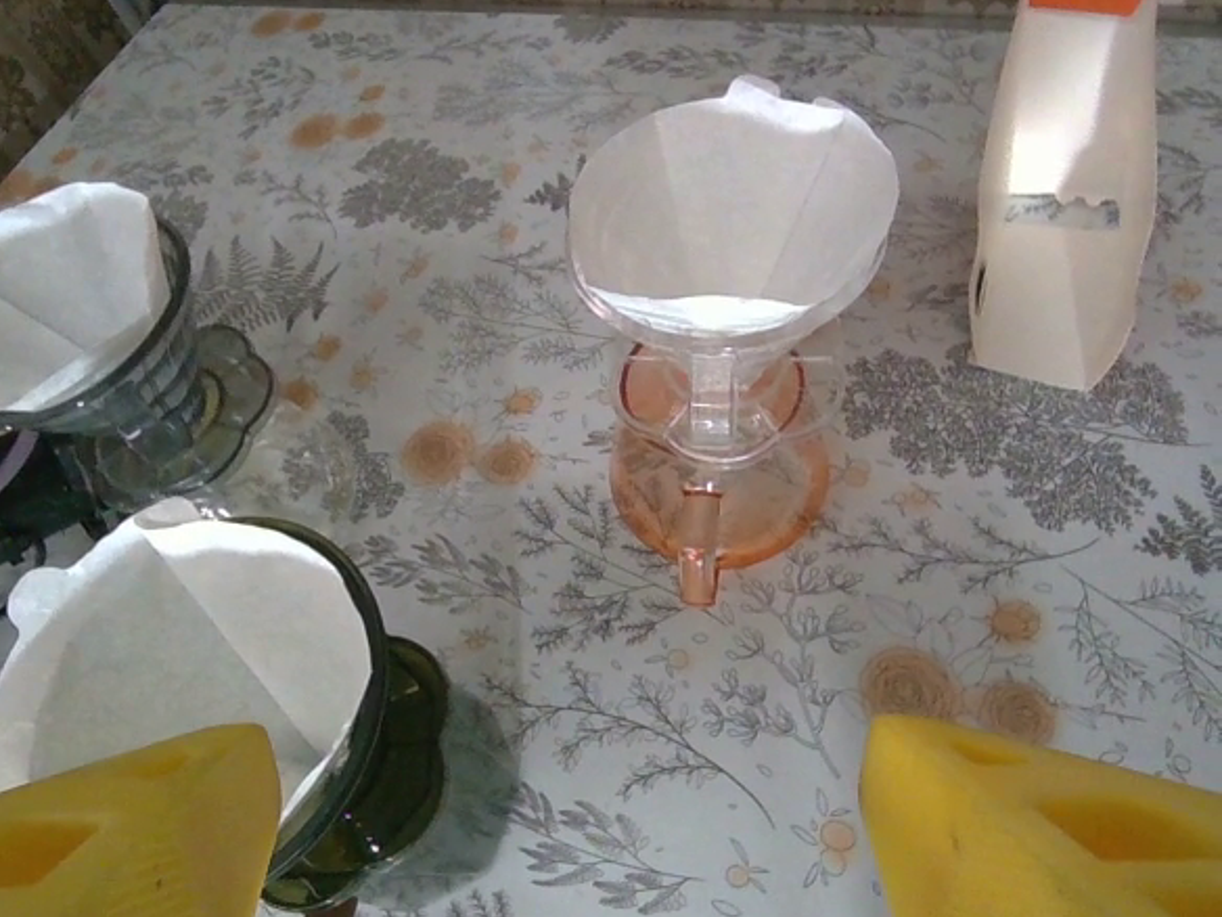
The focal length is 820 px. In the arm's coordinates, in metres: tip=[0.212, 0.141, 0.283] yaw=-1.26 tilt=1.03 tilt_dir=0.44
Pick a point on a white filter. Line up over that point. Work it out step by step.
White filter: at (735, 212)
Going straight down, the gripper lands at: (711, 909)
Offset right in the image: about 0.041 m
Offset up in the image: about 0.204 m
Image right, in the arm's axes = (cos(yaw), sin(yaw)) = (cos(-1.26), sin(-1.26)) = (0.306, -0.952)
Image up, in the arm's axes = (-sin(yaw), cos(yaw)) = (0.952, 0.306)
Move = offset right * image right + offset up * image up = 0.041 * (0.306, -0.952) + 0.204 * (0.952, 0.306) = (0.207, 0.023) m
Target = tip + move = (0.212, 0.141) + (0.207, 0.023) = (0.419, 0.164) m
Distance to move = sqrt(0.207^2 + 0.023^2) = 0.208 m
Lined up before the move (within 0.02 m)? 0.208 >= 0.02, so no
